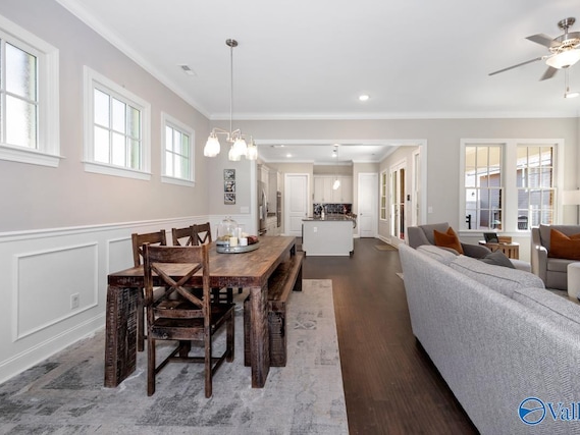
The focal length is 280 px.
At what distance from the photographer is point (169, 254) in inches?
62.8

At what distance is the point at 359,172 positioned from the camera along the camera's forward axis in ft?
31.3

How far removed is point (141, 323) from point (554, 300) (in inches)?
97.7

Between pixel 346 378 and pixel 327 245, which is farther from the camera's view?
pixel 327 245

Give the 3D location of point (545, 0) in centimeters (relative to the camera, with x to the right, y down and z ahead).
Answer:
(207, -175, 223)

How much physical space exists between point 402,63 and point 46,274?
4030 millimetres

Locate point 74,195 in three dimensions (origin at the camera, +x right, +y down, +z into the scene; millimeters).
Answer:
(-1816, -189, 2460)

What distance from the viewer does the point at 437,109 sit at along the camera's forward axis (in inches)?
188

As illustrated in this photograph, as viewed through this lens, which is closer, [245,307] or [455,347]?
[455,347]

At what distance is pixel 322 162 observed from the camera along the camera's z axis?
9869 mm

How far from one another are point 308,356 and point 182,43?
3.22 meters

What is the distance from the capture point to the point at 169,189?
3.95m

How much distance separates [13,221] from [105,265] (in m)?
0.89

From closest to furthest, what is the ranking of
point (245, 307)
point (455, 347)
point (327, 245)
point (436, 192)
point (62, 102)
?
point (455, 347) → point (245, 307) → point (62, 102) → point (436, 192) → point (327, 245)

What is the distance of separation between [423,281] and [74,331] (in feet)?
9.25

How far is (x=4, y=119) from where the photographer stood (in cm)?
199

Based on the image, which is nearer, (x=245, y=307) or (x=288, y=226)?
(x=245, y=307)

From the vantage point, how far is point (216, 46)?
3004 millimetres

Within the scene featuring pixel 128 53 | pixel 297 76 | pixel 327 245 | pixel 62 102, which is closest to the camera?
pixel 62 102

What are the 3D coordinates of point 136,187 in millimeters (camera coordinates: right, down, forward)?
(-1717, -331, 3235)

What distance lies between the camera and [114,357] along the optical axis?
5.88 ft

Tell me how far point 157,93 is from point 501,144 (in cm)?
561

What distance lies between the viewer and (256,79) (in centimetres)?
378
